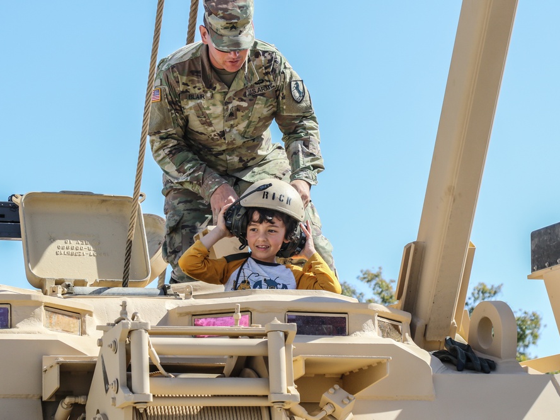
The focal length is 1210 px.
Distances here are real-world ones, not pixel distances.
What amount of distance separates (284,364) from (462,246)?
2.68 meters

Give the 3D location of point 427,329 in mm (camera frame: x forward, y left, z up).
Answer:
(8055, -977, -793)

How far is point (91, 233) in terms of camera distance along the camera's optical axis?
9051mm

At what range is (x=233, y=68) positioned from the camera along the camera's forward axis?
32.1ft

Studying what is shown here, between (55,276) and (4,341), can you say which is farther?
(55,276)

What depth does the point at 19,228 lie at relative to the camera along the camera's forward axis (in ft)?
41.8

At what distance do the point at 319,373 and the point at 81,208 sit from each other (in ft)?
10.7

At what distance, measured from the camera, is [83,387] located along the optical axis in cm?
634

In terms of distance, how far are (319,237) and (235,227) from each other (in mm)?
1633

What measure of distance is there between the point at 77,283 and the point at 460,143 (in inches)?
111

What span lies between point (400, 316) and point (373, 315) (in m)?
0.43

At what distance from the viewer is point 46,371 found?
6311 mm

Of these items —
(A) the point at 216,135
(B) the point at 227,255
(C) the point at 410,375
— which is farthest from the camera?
(A) the point at 216,135

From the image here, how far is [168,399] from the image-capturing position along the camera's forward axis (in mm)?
5637

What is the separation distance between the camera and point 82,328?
698 cm

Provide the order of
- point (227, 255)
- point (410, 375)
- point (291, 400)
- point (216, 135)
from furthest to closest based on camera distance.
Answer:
point (216, 135)
point (227, 255)
point (410, 375)
point (291, 400)

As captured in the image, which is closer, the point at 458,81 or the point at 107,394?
the point at 107,394

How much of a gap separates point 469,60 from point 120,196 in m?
2.91

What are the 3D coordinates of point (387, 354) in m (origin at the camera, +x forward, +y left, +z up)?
(6.88, -0.61, -0.82)

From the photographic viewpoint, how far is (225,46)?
9473mm

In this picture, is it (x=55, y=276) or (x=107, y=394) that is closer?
(x=107, y=394)

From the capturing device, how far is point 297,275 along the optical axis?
786 cm

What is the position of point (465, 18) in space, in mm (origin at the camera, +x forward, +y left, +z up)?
(8120, -1237, 1279)
